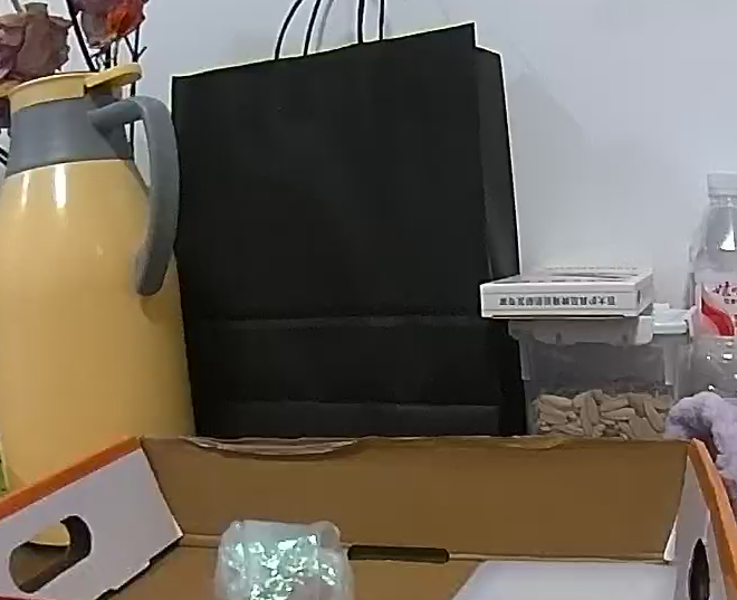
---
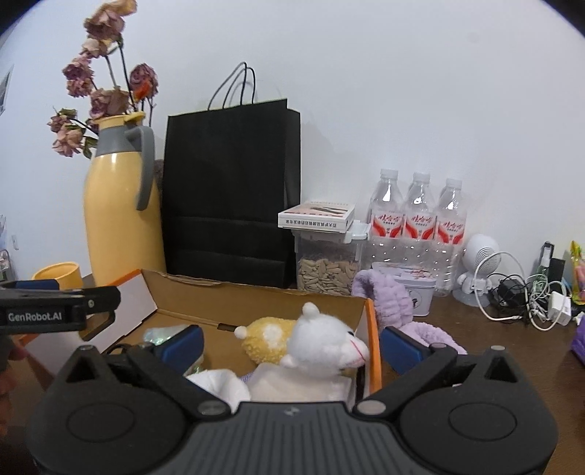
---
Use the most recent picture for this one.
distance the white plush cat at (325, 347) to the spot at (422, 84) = 0.510 m
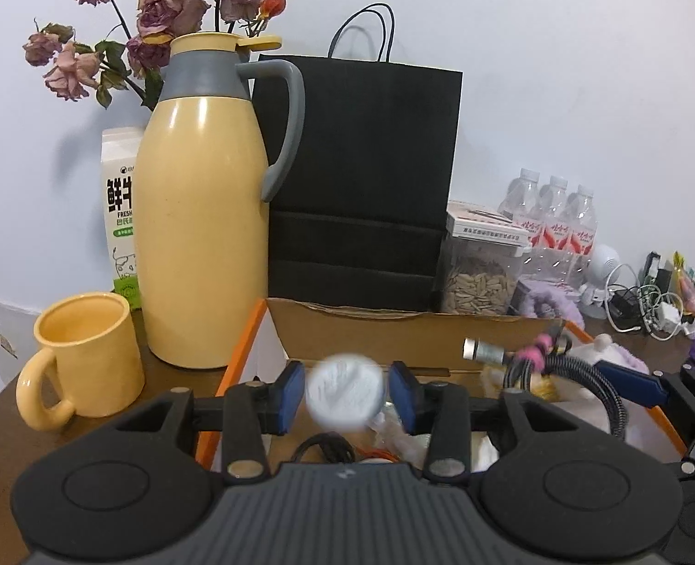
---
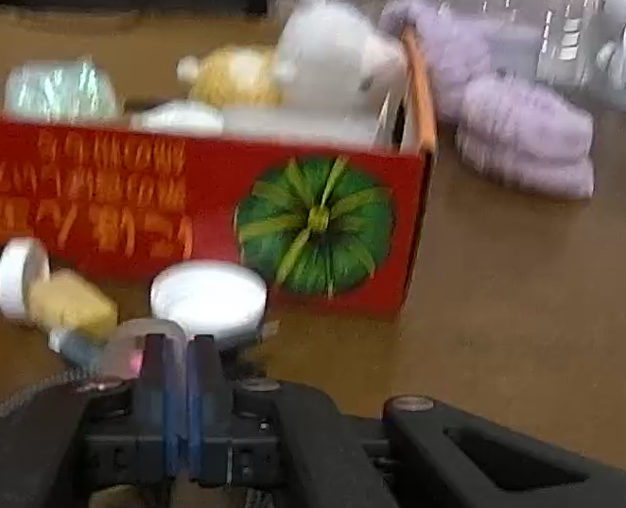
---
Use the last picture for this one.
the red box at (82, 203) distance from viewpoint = 0.265 m
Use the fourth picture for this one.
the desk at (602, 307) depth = 0.298 m
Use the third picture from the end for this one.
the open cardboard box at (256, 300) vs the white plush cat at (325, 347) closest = The white plush cat
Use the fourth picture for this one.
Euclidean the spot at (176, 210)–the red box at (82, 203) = 0.039 m
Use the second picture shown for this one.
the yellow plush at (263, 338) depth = 0.252 m
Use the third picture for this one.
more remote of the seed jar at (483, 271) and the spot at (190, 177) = The seed jar at (483, 271)
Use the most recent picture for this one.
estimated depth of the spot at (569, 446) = 0.221 m
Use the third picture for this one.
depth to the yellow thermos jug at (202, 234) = 0.268 m
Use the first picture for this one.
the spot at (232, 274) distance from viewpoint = 0.638 m
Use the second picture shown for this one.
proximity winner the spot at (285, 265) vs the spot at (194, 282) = The spot at (194, 282)
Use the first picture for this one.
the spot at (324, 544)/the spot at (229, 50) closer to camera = The spot at (324, 544)
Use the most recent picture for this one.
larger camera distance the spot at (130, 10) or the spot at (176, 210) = The spot at (130, 10)
